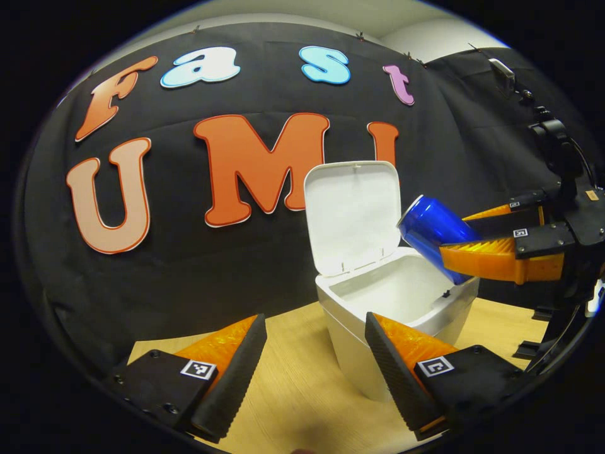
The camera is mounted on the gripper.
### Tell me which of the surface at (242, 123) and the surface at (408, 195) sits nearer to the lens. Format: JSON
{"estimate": "surface at (242, 123)"}

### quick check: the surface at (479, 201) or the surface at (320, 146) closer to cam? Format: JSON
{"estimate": "surface at (320, 146)"}

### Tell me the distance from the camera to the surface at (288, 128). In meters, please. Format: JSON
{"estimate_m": 0.49}

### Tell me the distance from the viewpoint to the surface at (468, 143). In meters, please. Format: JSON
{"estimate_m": 0.79}

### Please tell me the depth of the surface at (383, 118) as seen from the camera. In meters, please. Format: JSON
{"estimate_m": 0.63}

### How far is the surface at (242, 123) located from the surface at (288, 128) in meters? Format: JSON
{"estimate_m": 0.13}

